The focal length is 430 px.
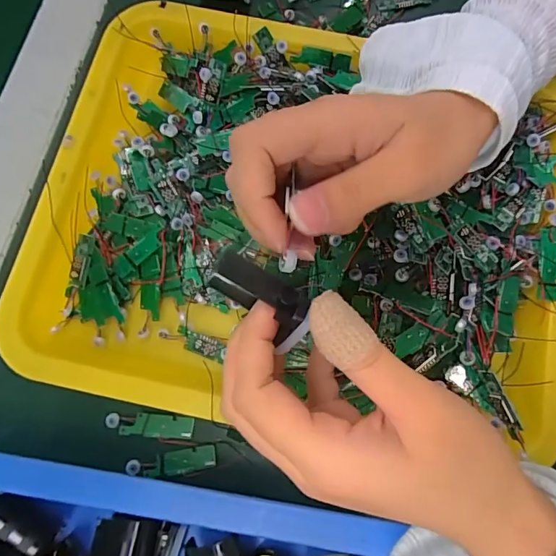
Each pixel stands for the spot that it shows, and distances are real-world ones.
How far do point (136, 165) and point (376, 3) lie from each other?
0.741 ft

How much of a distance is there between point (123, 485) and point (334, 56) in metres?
0.29

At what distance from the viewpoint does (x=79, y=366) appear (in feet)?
0.84

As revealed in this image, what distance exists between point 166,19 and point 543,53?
0.25 meters

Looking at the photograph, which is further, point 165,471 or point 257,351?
point 165,471

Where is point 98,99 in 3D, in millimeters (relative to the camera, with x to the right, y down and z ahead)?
(-120, -122, 290)

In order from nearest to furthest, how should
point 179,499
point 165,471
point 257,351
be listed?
1. point 257,351
2. point 179,499
3. point 165,471

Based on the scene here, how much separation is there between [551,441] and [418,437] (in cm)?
13.4

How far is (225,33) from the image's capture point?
0.29 m

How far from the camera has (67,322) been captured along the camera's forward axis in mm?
284

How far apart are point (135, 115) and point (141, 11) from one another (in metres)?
0.07

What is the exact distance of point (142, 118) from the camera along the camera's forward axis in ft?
0.98

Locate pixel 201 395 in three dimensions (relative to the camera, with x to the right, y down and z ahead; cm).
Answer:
(-4.2, 6.5, 24.8)

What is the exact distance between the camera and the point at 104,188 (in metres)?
0.29

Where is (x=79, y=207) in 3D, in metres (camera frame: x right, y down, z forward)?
(-0.129, -0.047, 0.287)

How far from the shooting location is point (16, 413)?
0.960 feet

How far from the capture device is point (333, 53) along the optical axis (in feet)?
0.91

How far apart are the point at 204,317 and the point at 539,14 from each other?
26.1 cm

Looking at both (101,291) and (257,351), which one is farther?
(101,291)

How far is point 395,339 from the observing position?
0.25 metres

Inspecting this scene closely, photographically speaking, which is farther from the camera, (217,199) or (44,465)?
(217,199)

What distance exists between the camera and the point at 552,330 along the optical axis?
9.39 inches

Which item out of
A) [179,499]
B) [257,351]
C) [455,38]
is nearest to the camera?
[257,351]
